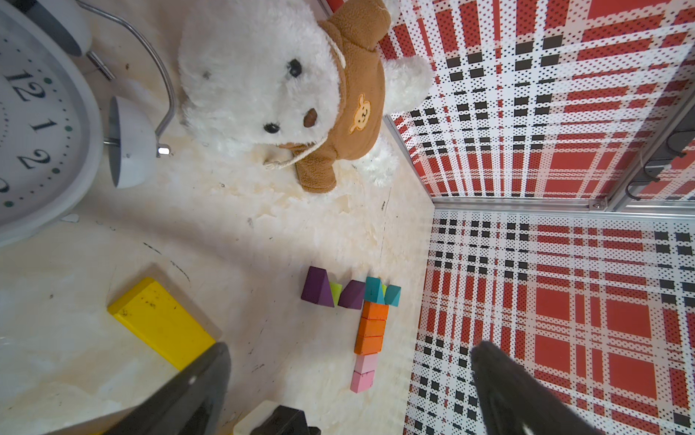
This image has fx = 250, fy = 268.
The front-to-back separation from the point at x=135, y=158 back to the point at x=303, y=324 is 19.7 centimeters.
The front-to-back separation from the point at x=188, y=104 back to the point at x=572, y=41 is 14.8 centimeters.
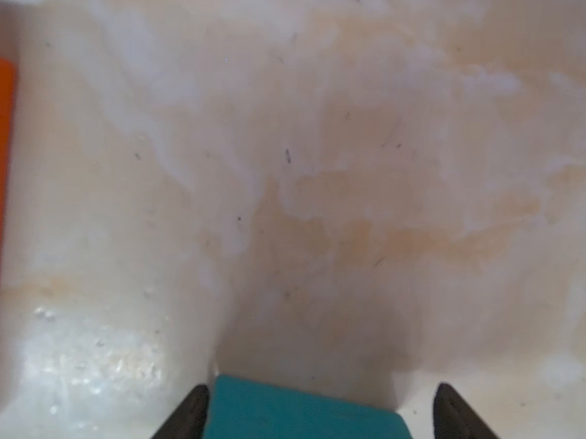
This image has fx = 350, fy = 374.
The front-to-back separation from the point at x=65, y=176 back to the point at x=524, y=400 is 3.0 centimeters.
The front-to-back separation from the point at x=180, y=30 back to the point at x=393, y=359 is 2.5 centimeters.
